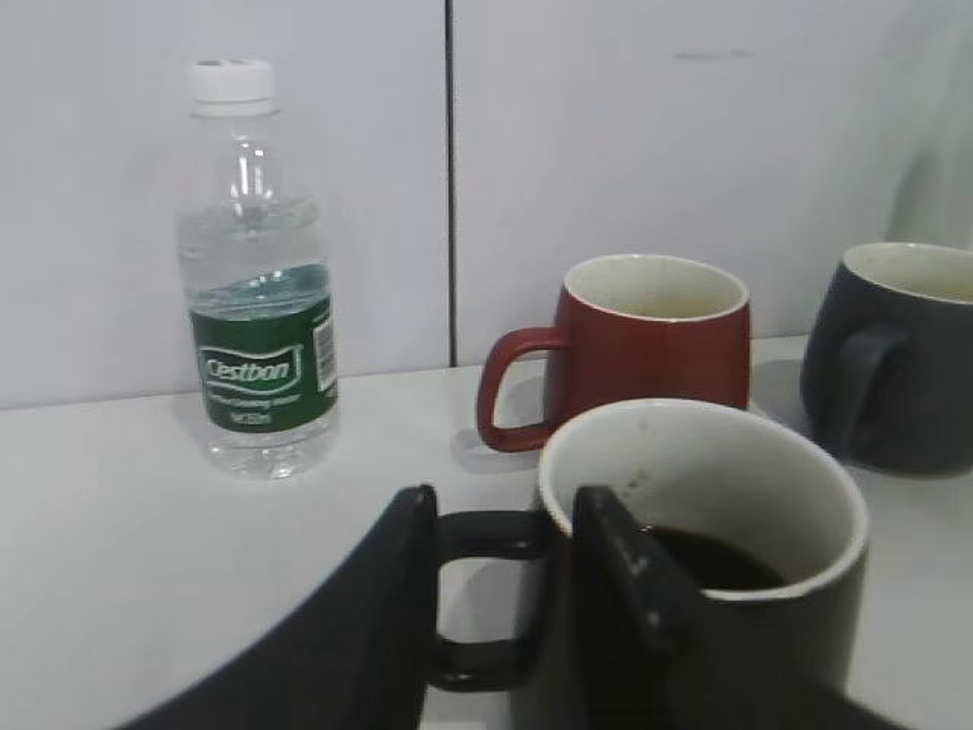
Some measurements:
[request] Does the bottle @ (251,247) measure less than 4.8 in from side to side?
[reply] yes
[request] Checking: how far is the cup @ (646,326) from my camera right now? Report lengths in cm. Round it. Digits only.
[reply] 29
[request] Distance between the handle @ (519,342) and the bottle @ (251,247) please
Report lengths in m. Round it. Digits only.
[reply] 0.12
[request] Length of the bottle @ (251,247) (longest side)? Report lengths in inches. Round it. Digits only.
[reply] 7
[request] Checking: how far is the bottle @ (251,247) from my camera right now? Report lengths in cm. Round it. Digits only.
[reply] 30
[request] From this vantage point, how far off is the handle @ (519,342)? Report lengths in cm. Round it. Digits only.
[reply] 31
